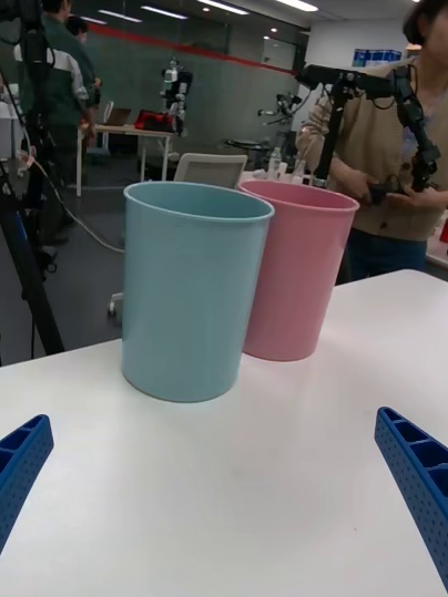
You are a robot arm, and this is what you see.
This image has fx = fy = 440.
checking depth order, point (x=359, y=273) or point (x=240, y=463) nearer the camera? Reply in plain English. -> Point (x=240, y=463) is in front.
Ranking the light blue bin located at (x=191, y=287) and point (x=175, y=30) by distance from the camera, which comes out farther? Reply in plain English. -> Point (x=175, y=30) is further away.
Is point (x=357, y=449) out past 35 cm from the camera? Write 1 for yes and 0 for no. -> 1
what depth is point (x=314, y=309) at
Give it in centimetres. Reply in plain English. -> Point (x=314, y=309) sits about 56.7 cm away.
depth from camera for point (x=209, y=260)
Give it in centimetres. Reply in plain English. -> Approximately 39.6 cm.
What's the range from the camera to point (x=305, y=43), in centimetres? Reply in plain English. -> That's 568.4 cm.
